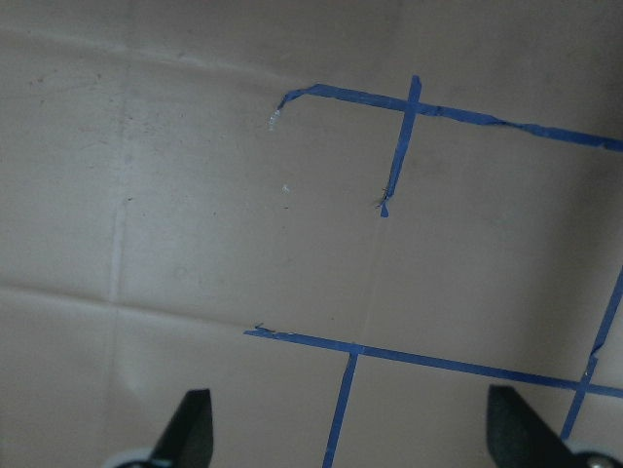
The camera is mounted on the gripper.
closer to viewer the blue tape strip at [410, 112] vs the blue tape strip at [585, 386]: The blue tape strip at [410, 112]
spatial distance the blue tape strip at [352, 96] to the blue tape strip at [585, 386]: 0.380 m
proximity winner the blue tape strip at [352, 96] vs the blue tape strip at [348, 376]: The blue tape strip at [352, 96]
